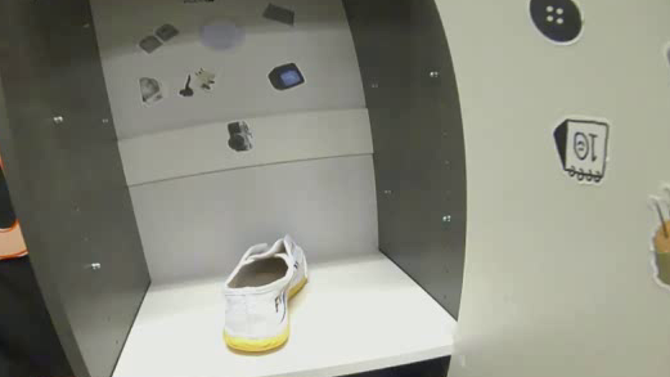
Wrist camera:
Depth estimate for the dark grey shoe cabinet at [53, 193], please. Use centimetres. About 28.6 cm from the camera.
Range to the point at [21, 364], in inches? That's 23.9 in.
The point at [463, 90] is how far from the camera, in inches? Somewhere near 12.8 in.
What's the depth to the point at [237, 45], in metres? Approximately 0.545 m.
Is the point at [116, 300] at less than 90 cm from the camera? Yes
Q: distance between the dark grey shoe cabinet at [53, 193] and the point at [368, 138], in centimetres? 42.2 cm
